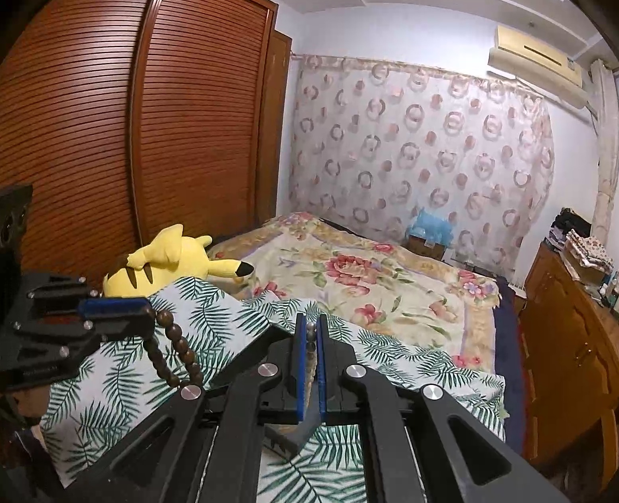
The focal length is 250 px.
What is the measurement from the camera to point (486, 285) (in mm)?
1077

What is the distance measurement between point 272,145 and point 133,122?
1579 mm

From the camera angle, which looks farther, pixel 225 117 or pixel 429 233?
pixel 429 233

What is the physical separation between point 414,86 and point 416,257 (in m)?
1.367

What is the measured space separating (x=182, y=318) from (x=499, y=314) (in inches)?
49.26

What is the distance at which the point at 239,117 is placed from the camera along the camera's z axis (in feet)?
3.617

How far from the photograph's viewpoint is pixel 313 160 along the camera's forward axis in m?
2.158

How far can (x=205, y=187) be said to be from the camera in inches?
42.84

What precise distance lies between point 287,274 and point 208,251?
36.8 centimetres

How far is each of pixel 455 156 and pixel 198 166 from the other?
5.749 feet

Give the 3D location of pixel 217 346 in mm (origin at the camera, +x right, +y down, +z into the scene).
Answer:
(-148, 151, 354)

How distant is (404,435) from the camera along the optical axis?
49 millimetres

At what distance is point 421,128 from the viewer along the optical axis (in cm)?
160.3

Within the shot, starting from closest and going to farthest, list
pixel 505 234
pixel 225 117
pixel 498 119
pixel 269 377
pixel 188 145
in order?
1. pixel 269 377
2. pixel 188 145
3. pixel 225 117
4. pixel 498 119
5. pixel 505 234

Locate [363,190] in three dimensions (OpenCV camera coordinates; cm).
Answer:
(45.8, -52.7, 202.6)

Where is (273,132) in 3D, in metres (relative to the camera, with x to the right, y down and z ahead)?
(-0.331, -1.092, 2.048)

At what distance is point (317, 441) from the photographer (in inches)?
9.19

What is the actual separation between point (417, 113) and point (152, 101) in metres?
1.766

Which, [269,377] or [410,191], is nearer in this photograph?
[269,377]

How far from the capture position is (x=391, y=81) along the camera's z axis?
1555 millimetres

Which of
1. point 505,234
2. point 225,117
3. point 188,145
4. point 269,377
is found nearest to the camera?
point 269,377

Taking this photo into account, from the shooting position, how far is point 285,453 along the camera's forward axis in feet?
0.709

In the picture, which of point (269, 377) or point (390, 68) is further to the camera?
point (390, 68)
